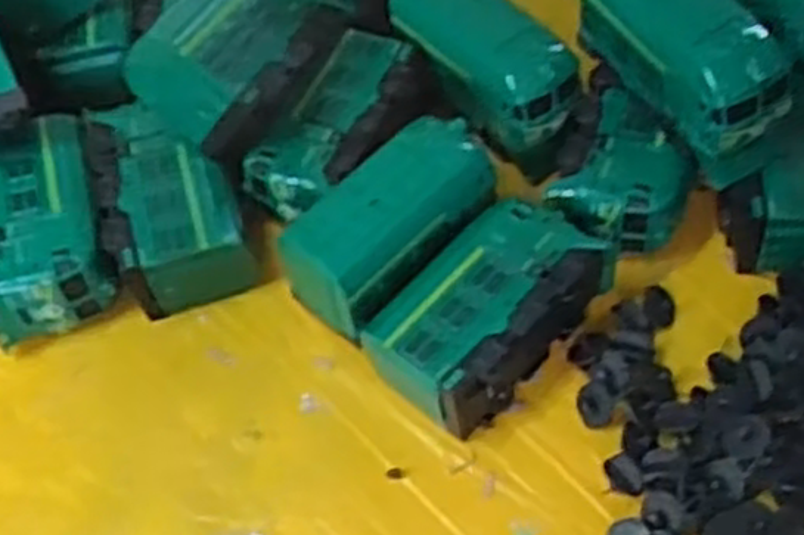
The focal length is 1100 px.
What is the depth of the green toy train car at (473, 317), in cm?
43.5
